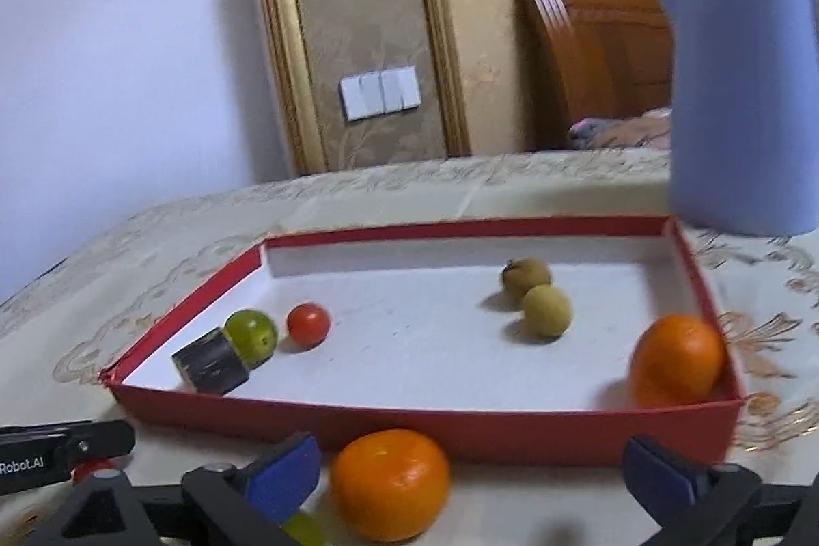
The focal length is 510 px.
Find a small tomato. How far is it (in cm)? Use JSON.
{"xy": [309, 324], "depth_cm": 29.7}
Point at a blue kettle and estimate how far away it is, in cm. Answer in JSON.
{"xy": [753, 101], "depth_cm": 32.9}
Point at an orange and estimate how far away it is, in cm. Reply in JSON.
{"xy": [391, 485], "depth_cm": 16.6}
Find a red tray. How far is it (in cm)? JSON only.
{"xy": [418, 422], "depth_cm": 19.1}
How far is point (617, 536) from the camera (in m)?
0.163
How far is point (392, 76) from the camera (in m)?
1.020
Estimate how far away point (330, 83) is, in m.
0.963
